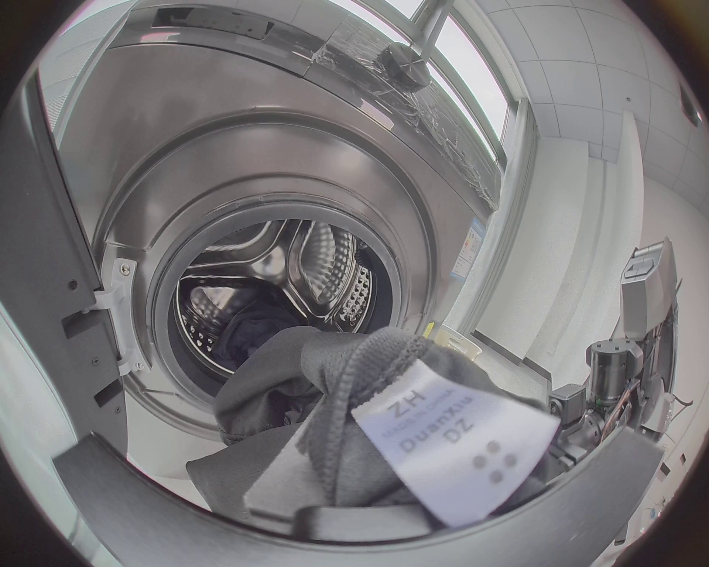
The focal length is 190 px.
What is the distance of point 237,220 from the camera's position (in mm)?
139

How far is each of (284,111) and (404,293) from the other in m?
0.260

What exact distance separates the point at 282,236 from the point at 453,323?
6.034 feet

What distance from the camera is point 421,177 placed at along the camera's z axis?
0.203 metres

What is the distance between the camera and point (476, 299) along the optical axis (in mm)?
1683

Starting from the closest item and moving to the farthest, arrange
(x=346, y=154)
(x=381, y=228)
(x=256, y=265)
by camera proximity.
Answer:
(x=346, y=154)
(x=381, y=228)
(x=256, y=265)

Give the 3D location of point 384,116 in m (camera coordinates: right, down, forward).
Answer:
(0.030, -0.163, 0.150)

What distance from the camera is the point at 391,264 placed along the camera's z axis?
0.239 meters

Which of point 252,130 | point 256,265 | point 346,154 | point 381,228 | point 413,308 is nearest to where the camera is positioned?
point 252,130

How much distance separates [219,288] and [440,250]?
1.586 feet

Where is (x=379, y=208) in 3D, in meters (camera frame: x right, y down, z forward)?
(0.028, -0.082, 0.204)

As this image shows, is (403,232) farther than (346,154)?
Yes

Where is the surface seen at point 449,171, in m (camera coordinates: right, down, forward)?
(0.127, -0.148, 0.217)

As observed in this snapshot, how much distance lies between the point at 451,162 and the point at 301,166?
193mm

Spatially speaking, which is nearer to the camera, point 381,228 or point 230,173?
point 230,173

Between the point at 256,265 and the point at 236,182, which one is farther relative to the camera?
the point at 256,265

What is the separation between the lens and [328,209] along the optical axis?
173 millimetres

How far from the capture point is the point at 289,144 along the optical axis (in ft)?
0.443

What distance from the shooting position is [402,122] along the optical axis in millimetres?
160

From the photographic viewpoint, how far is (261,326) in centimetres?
36.4

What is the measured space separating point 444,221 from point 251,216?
24.3 cm

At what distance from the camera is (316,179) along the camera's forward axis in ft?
0.529

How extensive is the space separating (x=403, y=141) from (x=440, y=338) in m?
0.945
